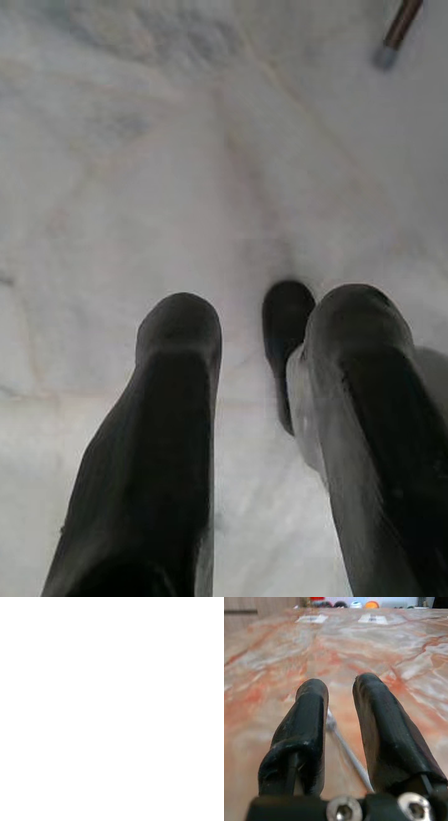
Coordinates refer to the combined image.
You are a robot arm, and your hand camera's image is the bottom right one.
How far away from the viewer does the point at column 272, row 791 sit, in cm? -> 6.7 centimetres
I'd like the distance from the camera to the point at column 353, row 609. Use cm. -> 81.7 centimetres
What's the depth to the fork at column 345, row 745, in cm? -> 20.7 centimetres
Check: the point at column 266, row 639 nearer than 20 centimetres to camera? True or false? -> false
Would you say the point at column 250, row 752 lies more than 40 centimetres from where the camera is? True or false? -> false
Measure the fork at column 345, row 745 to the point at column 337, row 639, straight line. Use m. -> 0.368 metres
